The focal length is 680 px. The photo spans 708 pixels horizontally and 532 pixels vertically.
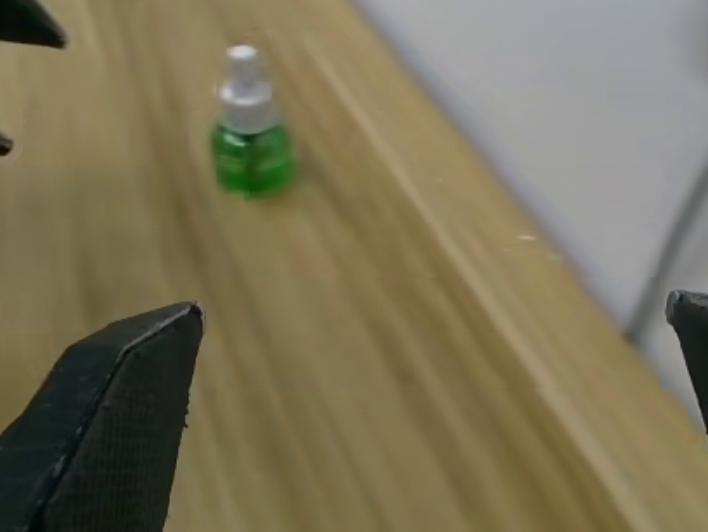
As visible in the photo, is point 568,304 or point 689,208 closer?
point 689,208

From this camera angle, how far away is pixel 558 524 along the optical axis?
0.839ft

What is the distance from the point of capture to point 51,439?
0.07m

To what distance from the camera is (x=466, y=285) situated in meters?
0.34

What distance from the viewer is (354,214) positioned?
368 millimetres

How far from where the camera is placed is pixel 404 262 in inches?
13.57

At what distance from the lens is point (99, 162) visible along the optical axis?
38.8 centimetres

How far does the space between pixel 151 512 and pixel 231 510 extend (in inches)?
7.23

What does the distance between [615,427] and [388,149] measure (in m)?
0.21

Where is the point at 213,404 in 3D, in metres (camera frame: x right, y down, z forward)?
(-0.057, 0.057, 0.283)

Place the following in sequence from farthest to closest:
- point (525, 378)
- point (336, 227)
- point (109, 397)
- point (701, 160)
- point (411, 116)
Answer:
point (411, 116) > point (336, 227) > point (525, 378) > point (701, 160) > point (109, 397)

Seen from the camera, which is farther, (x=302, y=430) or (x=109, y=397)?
(x=302, y=430)

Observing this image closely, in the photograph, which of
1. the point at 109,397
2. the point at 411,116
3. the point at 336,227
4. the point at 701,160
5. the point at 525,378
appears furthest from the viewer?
the point at 411,116

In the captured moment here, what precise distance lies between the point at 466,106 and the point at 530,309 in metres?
0.15

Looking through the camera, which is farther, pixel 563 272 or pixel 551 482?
pixel 563 272

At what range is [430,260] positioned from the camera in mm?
347

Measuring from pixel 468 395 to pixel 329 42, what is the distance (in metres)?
0.31

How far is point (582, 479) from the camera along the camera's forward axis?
0.882ft

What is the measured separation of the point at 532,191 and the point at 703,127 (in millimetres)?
131

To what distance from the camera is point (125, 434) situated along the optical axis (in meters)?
0.07

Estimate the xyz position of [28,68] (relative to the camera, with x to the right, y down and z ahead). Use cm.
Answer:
(-21.8, -13.2, 45.6)

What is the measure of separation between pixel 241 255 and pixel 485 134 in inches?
6.48

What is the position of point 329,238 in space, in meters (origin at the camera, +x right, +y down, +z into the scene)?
(-0.012, -0.014, 0.354)
